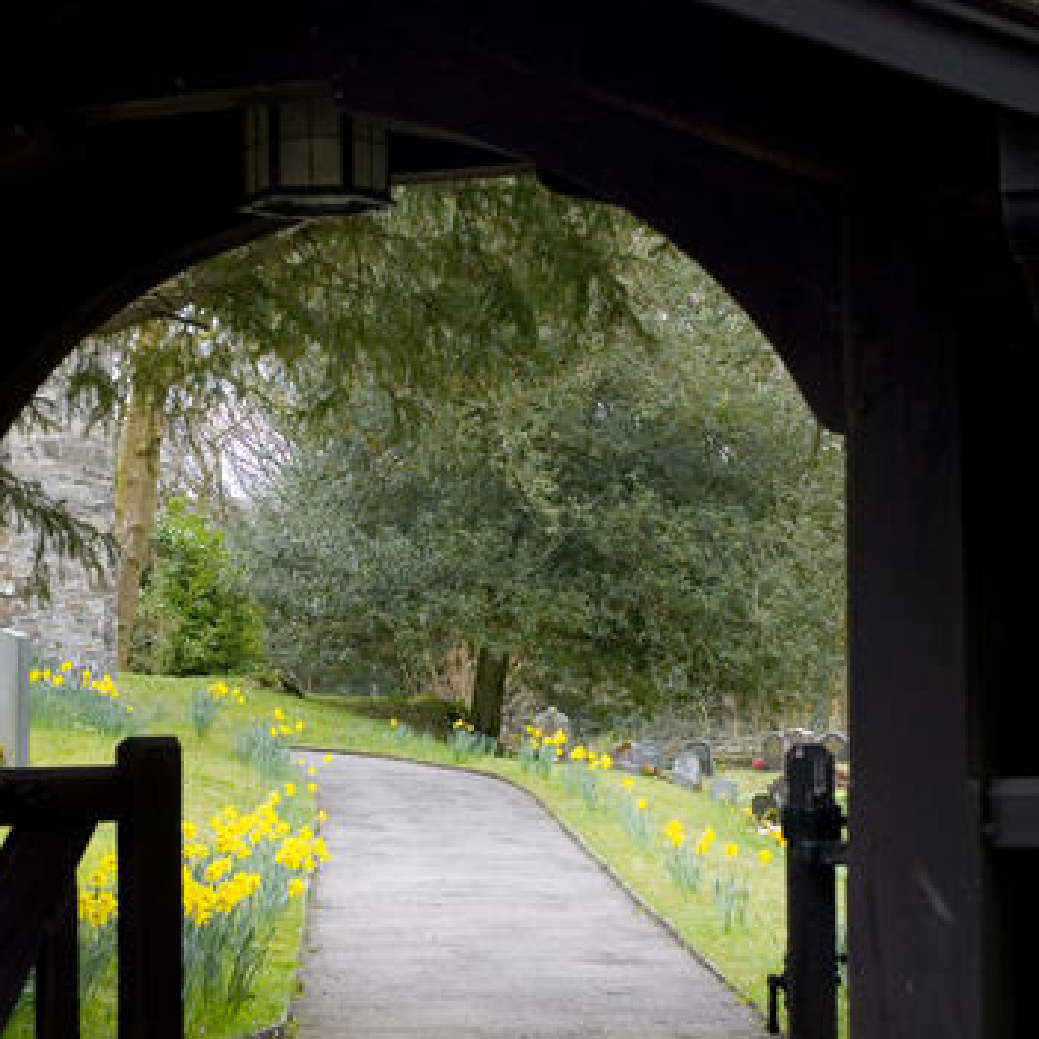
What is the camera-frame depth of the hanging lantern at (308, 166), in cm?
519.5
